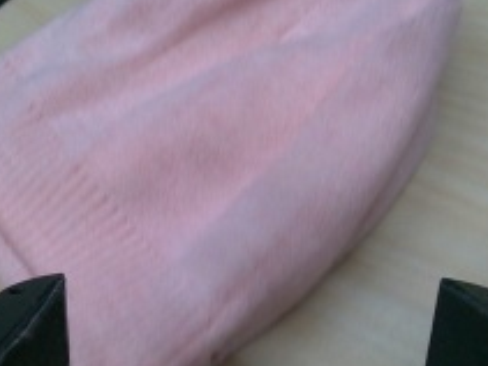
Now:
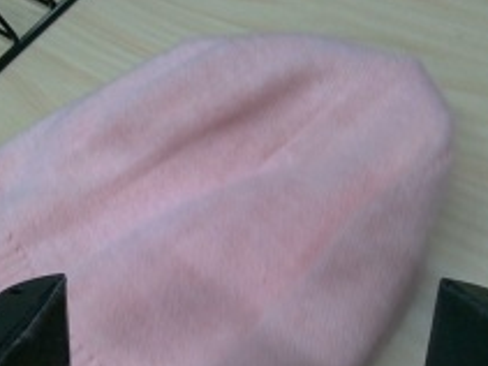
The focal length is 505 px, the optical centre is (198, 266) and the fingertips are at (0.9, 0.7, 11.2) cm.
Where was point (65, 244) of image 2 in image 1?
[87, 114]
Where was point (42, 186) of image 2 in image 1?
[63, 63]
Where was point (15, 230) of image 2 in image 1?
[36, 100]
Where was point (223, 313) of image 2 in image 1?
[246, 160]
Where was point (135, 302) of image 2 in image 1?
[161, 150]
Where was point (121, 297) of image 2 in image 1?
[146, 149]
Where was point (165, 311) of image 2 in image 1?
[190, 159]
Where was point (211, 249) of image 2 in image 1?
[235, 103]
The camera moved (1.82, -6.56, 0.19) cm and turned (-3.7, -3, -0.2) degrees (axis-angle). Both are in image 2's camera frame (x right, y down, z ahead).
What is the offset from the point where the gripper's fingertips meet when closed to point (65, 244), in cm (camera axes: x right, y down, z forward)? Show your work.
Same point in image 1: (87, 114)
Lens distortion: small
With the camera's turn undone = (87, 114) rotated by (3.7, 3, 0.2) degrees = (113, 79)
Disparity in y = 79 - 244 = -165 px
Pixels from centre = 79 - 266 = -187 px
Depth = (focal length * move down - pixels from centre * move ahead) / disparity = (505 * (-6.56) - (-187) * 0.19) / (-165) = (-3312.8 - (-35.53)) / (-165) = -3277.27 / (-165) = 19.9 cm
Right of the camera = (x - centre x) * depth / focal length = (65 - 198) * 19.9 / 505 = -5.2 cm
Down from the camera = (y - centre y) * depth / focal length = (244 - 266) * 19.9 / 505 = -0.9 cm
From the fingertips = (right, down, depth) - fingertips = (-5.2, -0.9, 19.9) - (0.9, 0.7, 11.2) = (-6.1, -1.6, 8.7) cm
If I closed now, would that point be between the fingertips? no
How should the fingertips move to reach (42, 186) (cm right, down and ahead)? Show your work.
Same point in image 1: (63, 63)
Lens distortion: small
With the camera's turn undone = (63, 63) rotated by (3.7, 3, 0.2) degrees = (88, 26)
Disparity in y = 26 - 186 = -160 px
Pixels from centre = 26 - 266 = -240 px
Depth = (focal length * move down - pixels from centre * move ahead) / disparity = (505 * (-6.56) - (-240) * 0.19) / (-160) = (-3312.8 - (-45.6)) / (-160) = -3267.2 / (-160) = 20.4 cm
Right of the camera = (x - centre x) * depth / focal length = (42 - 198) * 20.4 / 505 = -6.3 cm
Down from the camera = (y - centre y) * depth / focal length = (186 - 266) * 20.4 / 505 = -3.2 cm
From the fingertips = (right, down, depth) - fingertips = (-6.3, -3.2, 20.4) - (0.9, 0.7, 11.2) = (-7.2, -3.9, 9.2) cm
If I closed now, would that point be between the fingertips? no
